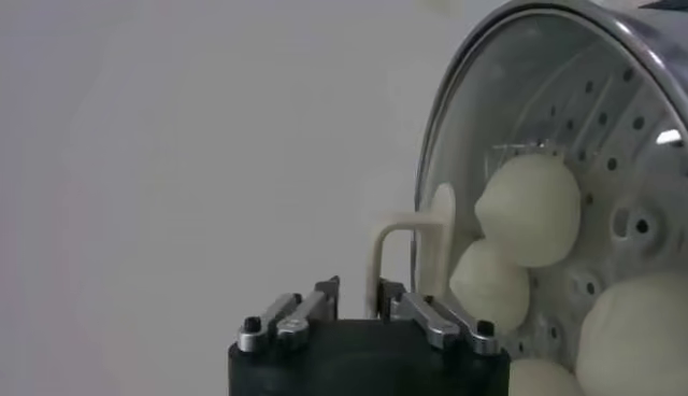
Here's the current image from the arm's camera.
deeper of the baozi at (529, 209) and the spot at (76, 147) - The spot at (76, 147).
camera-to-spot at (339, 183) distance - 55 centimeters.
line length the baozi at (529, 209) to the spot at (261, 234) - 42 centimeters.
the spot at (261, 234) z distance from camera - 55 centimeters.
